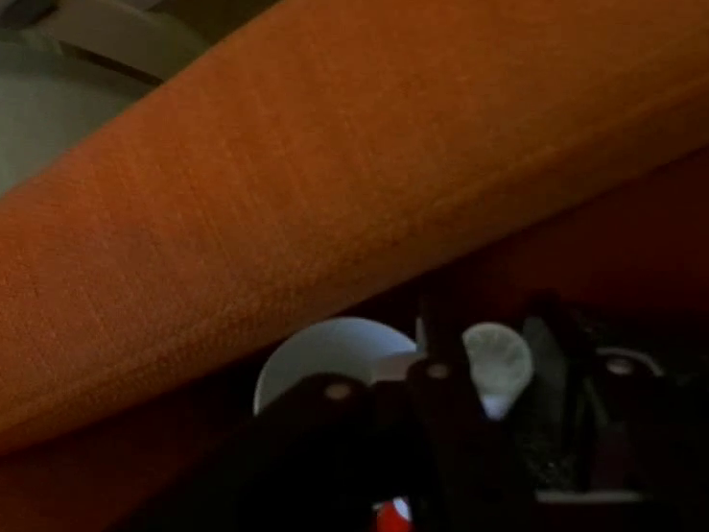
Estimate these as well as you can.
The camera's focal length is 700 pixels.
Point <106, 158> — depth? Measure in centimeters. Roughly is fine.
Looks like 22 cm.
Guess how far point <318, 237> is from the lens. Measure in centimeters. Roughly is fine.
Roughly 20 cm.
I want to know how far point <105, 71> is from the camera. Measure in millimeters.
Estimated at 699 mm.
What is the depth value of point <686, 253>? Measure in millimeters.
It's roughly 331 mm from the lens.
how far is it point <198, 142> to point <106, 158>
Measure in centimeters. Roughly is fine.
The distance is about 4 cm.
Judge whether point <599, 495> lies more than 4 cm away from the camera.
Yes.
